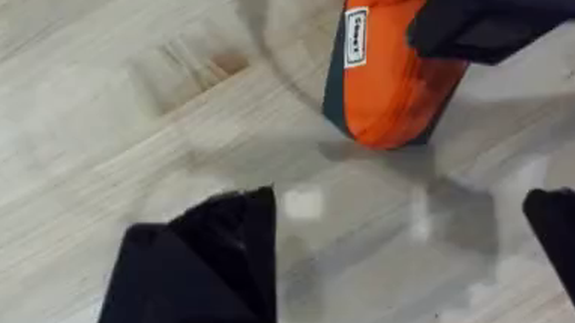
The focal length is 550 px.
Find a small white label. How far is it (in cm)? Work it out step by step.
Location: (358, 15)
Opposite edges: (355, 9), (355, 66)
Size in the image = 66 − 9 = 57 px
Real size ≈ 3.7 cm
Depth = focal length × real size ÷ size in the image = 550 × 3.7 ÷ 57 = 35.7 cm
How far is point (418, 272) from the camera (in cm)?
38.0
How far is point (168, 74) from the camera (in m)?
0.39
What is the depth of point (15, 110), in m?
0.39
